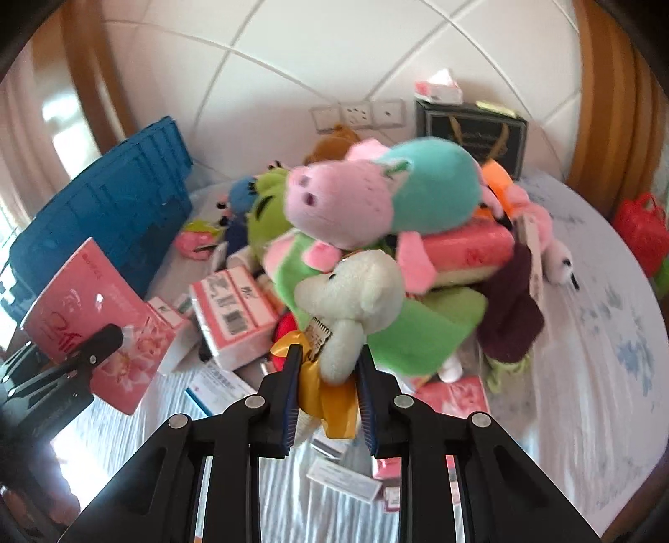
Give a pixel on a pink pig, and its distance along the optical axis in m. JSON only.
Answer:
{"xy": [347, 201], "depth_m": 0.164}

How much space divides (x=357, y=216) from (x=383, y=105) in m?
0.61

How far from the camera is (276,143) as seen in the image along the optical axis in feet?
2.30

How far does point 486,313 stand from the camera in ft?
0.63

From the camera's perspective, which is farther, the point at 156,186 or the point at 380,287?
the point at 156,186

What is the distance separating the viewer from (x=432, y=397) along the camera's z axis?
21.3cm

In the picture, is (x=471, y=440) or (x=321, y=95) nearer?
(x=471, y=440)

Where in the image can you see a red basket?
[640,226]

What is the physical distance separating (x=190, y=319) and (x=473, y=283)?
1.269 feet

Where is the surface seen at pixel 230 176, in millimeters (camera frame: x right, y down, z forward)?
(-350, -377, 800)

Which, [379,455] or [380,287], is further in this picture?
[380,287]

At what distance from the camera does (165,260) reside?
1.767ft

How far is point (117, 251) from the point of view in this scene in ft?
1.15

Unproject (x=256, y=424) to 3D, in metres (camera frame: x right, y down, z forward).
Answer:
(-0.024, 0.045, 0.072)

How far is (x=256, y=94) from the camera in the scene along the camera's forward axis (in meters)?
0.58

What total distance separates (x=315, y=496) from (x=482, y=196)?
13.47 inches

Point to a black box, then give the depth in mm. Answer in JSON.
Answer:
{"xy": [468, 134], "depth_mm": 469}

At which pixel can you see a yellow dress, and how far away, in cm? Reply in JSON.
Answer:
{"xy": [338, 412], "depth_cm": 10.2}

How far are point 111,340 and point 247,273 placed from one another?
0.21m

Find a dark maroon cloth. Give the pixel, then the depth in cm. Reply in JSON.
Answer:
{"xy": [510, 318], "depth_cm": 18.8}

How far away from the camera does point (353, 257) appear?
0.385 feet

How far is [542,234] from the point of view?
0.28 m
